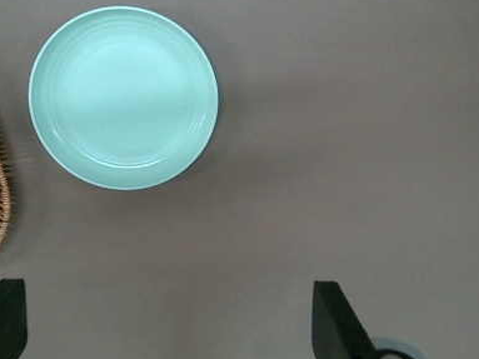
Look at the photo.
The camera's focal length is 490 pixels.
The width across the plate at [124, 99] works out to 198 mm.
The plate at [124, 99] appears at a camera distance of 531 mm.
